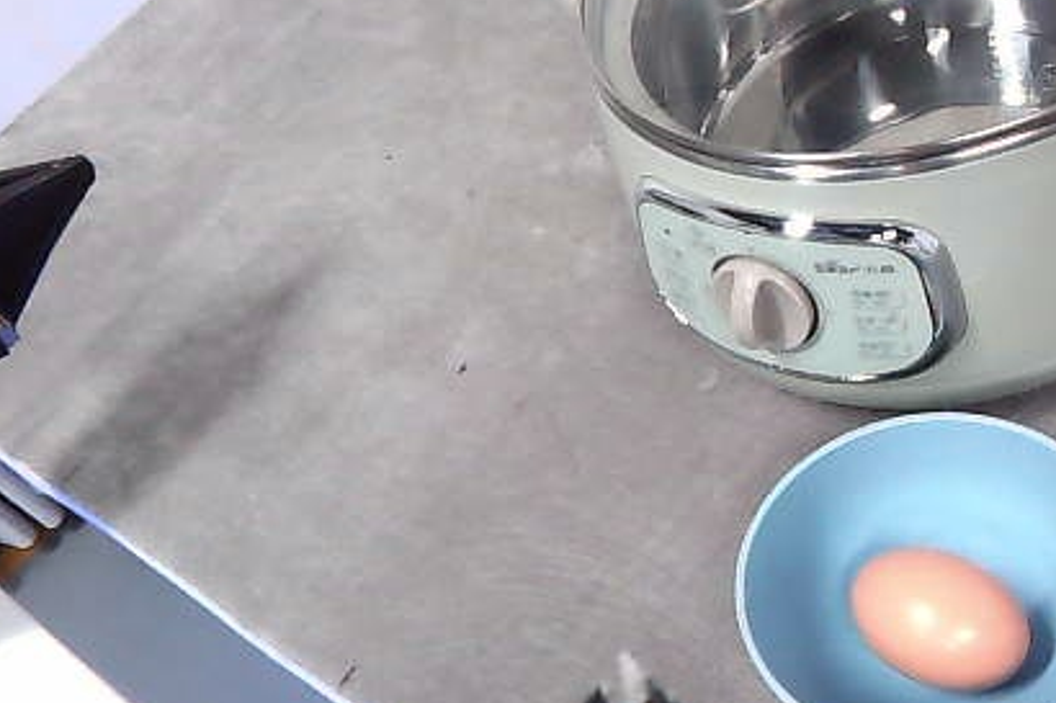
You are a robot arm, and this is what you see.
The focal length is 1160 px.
**Imagine arms parked at each side of the frame. Which arm, left or right, would need to stretch more to reach the blue bowl at pixel (990, 493)?**
Left

**The lid at pixel (779, 32) would vanish from the frame earliest under a pan in which direction, left or right?**
Left

